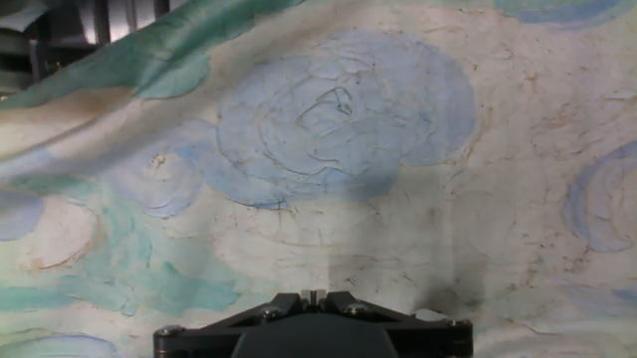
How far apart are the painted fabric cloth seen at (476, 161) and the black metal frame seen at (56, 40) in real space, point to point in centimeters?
26.4 cm

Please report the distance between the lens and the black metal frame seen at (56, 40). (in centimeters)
27.8 cm

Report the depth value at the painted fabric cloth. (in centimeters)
25.8 cm

